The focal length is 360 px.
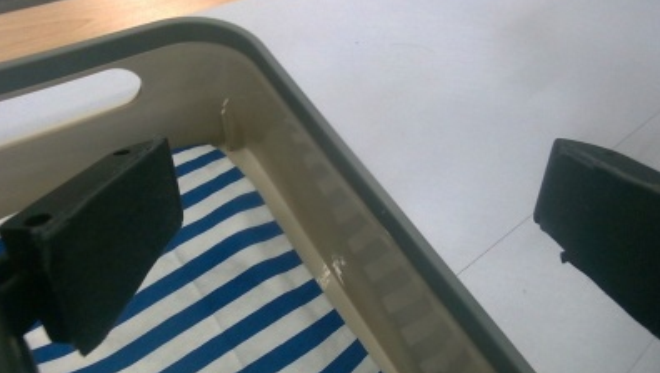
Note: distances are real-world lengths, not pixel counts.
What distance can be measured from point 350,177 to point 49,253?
10.1 cm

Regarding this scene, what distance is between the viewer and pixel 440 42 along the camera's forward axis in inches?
12.89

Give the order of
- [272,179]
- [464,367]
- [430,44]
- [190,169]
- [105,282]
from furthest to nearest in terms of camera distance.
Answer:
[430,44] > [272,179] > [190,169] > [464,367] > [105,282]

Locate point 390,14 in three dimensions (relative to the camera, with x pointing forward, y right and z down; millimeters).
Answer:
(342, 58, -164)

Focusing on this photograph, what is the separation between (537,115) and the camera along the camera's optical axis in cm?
29.0

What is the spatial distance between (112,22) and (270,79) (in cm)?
25.8

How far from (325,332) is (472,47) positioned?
0.934ft

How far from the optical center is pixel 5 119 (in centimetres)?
23.9

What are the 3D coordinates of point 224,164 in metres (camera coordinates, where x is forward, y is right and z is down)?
(0.201, -0.059, -0.013)

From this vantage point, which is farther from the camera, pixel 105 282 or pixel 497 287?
pixel 497 287

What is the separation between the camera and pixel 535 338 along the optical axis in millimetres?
197

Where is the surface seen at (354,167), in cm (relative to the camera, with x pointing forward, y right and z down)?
(13.7, 0.9, -0.7)

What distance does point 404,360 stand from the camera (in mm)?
171

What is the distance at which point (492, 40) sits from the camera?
0.336m

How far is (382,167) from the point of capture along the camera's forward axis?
248 mm

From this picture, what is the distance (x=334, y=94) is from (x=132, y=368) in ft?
0.701

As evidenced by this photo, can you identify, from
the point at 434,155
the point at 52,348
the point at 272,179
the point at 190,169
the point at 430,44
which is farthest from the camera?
the point at 430,44

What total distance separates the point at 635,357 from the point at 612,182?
19.8 cm

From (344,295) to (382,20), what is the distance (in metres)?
0.259

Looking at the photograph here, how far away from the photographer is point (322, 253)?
0.666 feet

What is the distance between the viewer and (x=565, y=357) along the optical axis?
7.63 inches

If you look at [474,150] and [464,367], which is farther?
[474,150]

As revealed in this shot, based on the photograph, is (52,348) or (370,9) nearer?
(52,348)
